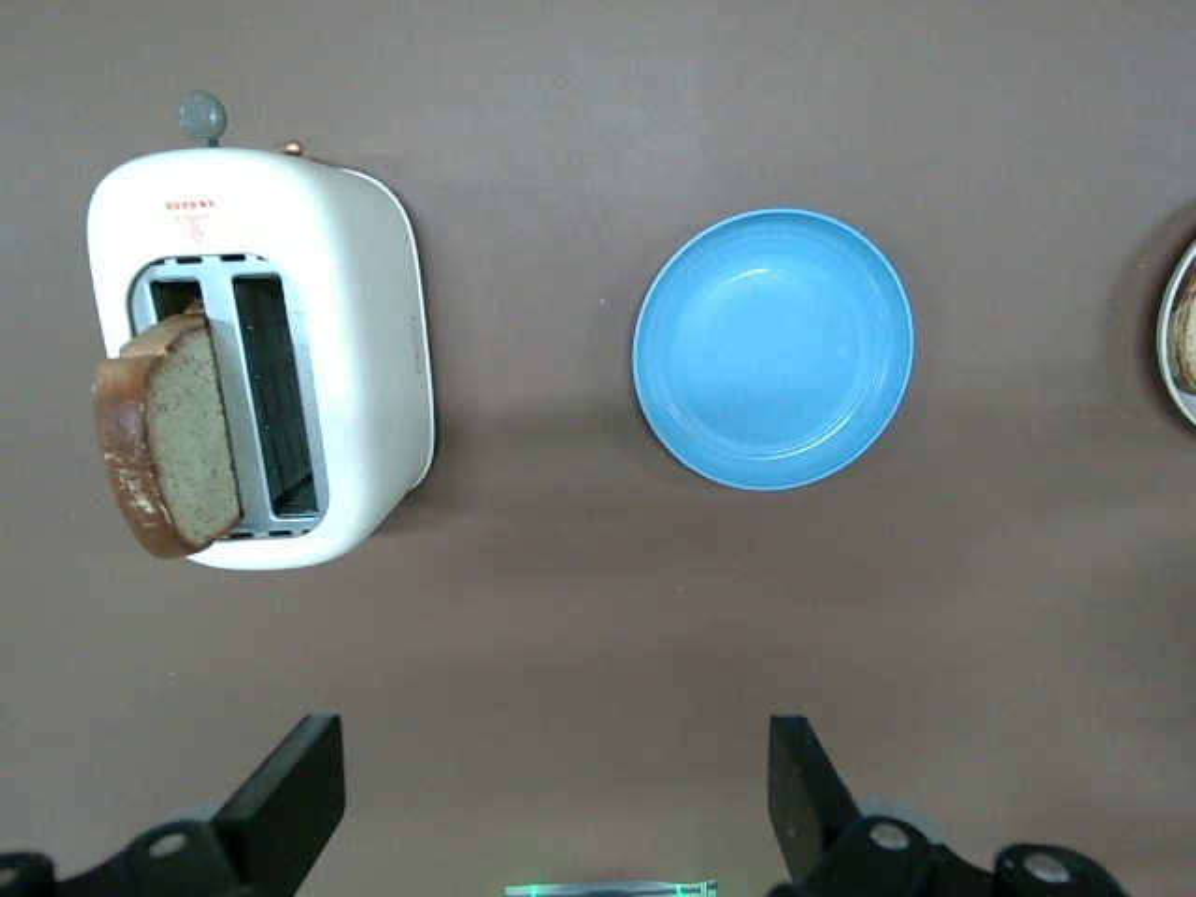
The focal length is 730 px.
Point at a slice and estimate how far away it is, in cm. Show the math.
Position in the image: (159, 406)
Edge pixels: (144, 332), (186, 554)
Apparent size = sqrt((186 - 144)^2 + (554 - 332)^2) = 226 px
Actual size ≈ 10.5 cm
Distance from the camera = focal length * actual size / apparent size = 730 * 10.5 / 226 = 33.9 cm
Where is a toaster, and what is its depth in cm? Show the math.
Position in the image: (292, 247)
Edge pixels: (236, 148), (300, 564)
Apparent size = sqrt((300 - 236)^2 + (564 - 148)^2) = 421 px
Actual size ≈ 21.5 cm
Distance from the camera = focal length * actual size / apparent size = 730 * 21.5 / 421 = 37.3 cm
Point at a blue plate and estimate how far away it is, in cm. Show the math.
Position in the image: (774, 331)
Edge pixels: (634, 349), (912, 349)
Apparent size = 912 - 634 = 278 px
Actual size ≈ 19.7 cm
Distance from the camera = focal length * actual size / apparent size = 730 * 19.7 / 278 = 51.7 cm
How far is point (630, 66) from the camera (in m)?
0.478
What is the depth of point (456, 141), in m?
0.489
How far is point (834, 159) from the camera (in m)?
0.495
